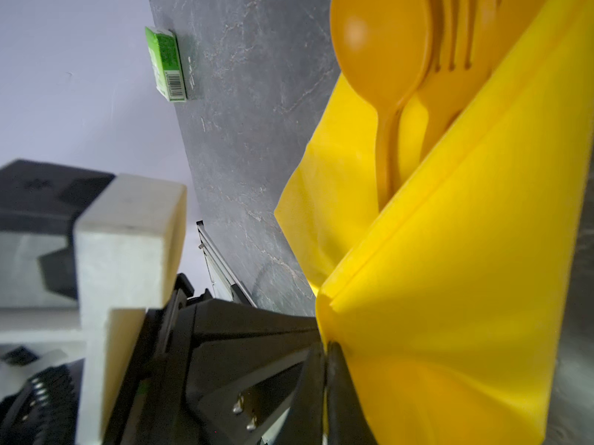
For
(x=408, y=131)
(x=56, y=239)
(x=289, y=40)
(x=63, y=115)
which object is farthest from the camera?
(x=63, y=115)

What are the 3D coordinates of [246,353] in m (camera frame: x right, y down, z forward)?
(-0.022, 0.055, 0.118)

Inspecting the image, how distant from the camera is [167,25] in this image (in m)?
0.35

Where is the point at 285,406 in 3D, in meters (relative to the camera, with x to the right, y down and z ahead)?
(-0.002, 0.045, 0.067)

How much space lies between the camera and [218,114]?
27.7 centimetres

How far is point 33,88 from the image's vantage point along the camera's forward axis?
1.328ft

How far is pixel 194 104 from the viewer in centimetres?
34.6

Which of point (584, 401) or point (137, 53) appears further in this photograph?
point (137, 53)

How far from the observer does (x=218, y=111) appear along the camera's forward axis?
275 millimetres

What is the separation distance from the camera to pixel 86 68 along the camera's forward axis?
1.375 ft

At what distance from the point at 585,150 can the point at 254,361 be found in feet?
0.43

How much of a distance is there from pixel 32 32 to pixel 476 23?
557mm

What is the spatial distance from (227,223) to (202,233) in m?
0.24

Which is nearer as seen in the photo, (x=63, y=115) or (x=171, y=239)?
(x=171, y=239)

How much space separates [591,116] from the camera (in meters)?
0.05

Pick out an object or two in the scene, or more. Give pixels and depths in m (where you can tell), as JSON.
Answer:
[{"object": "napkin", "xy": [465, 270]}, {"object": "orange spoon", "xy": [381, 50], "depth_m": 0.081}]

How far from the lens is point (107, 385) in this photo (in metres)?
0.09

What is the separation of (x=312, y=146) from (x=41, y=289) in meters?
0.12
